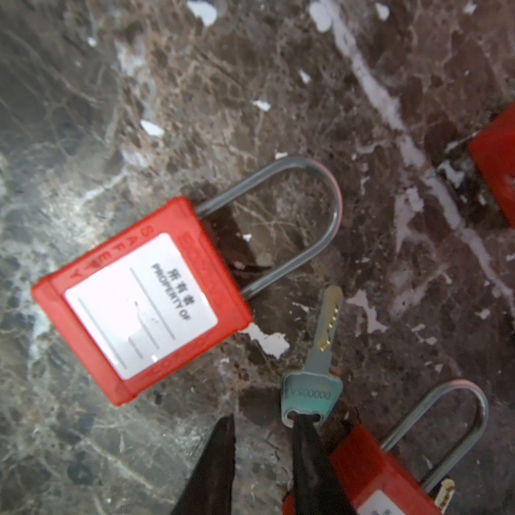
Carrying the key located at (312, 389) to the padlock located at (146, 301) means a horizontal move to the left in the frame.
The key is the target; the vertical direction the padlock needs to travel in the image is down.
